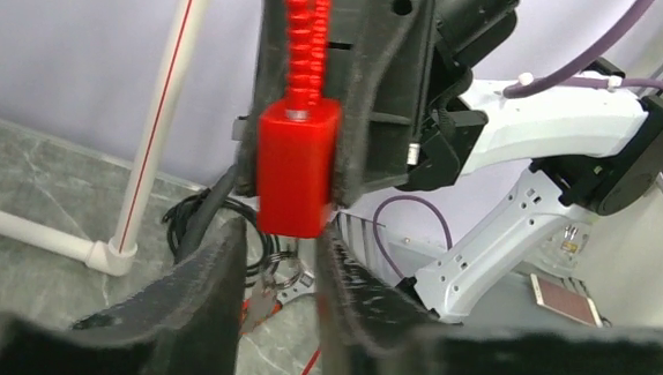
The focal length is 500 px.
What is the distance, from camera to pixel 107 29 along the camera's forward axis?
0.669 meters

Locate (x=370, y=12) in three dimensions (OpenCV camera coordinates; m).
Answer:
(0.013, -0.059, 0.166)

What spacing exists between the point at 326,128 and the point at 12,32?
28.87 inches

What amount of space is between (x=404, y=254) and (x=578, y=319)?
0.368 metres

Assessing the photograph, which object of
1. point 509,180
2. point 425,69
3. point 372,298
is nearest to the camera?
point 372,298

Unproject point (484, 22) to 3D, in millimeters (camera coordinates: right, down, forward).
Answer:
(82, -89, 271)

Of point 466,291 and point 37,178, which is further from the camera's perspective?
point 37,178

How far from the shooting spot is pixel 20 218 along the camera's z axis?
56.4 centimetres

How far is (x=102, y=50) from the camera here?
0.687m

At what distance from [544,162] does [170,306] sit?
1.578 ft

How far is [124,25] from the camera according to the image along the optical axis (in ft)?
2.189

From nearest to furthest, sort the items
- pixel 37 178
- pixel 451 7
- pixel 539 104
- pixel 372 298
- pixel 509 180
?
1. pixel 372 298
2. pixel 451 7
3. pixel 539 104
4. pixel 37 178
5. pixel 509 180

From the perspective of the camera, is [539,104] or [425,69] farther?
[539,104]

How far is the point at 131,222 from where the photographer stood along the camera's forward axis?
536 mm

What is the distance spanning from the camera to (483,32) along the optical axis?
279 millimetres

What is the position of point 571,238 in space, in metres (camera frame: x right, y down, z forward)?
(0.484, 0.102, 1.042)

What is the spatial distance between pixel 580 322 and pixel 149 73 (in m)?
0.888

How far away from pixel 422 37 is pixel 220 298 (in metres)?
0.132

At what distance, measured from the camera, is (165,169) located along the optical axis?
32.22 inches

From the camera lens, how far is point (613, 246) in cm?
130.4

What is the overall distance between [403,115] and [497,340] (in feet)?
0.536

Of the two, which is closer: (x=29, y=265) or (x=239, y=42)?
(x=29, y=265)

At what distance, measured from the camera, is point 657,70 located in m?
0.731
